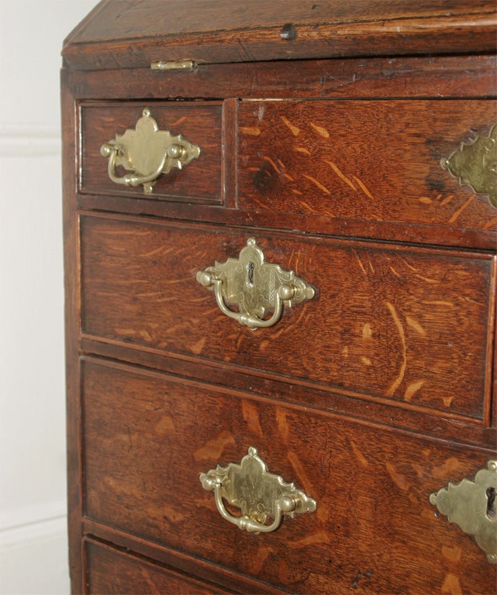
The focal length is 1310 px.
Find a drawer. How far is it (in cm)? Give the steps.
Position in the image: (313, 338)
Edges: (84, 273), (490, 342)
Size in pixels = sqrt((490 - 84)^2 + (342 - 273)^2) = 412 px
Physical size: about 36.0 cm
Distance = focal length * physical size / size in pixels = 1310 * 36.0 / 412 = 114.5 cm
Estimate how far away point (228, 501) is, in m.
1.25
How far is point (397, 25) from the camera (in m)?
1.04
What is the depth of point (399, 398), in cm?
111.4
